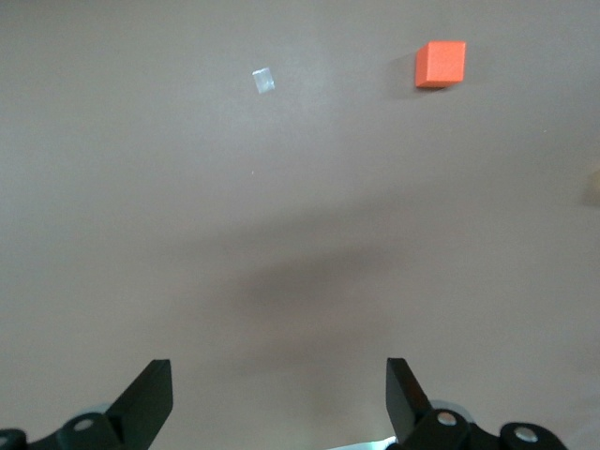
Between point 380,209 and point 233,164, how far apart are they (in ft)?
0.76

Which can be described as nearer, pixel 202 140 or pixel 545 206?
pixel 202 140

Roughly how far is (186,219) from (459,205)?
42.5 centimetres

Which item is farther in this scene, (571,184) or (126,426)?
(571,184)

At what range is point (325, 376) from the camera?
24.70 inches

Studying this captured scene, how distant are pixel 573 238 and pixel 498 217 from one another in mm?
136

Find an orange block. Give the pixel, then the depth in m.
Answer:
[440, 63], 0.477 m

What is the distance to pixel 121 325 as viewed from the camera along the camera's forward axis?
592 mm

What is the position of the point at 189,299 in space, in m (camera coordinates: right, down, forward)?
(-0.182, 0.114, 0.585)

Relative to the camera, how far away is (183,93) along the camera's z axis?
513mm

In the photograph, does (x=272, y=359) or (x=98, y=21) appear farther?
(x=272, y=359)

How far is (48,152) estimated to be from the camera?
525 mm

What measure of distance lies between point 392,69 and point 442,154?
0.14 meters

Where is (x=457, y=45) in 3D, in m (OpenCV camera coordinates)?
(0.202, -0.241, 0.473)

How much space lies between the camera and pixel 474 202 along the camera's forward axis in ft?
1.86

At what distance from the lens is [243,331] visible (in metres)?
0.60

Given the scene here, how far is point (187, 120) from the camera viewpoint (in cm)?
52.2

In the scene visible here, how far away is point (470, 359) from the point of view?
63.0 centimetres
